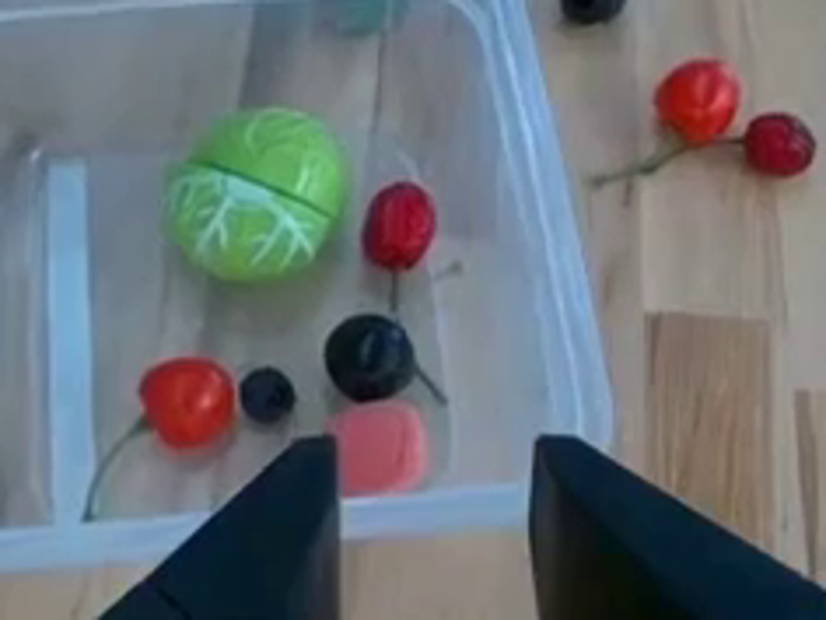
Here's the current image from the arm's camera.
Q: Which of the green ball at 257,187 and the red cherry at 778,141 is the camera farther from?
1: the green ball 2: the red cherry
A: 2
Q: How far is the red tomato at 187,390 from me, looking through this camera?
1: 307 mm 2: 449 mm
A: 1
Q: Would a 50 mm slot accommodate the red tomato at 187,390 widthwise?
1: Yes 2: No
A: 1
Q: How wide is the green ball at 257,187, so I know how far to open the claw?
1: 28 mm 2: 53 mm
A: 2
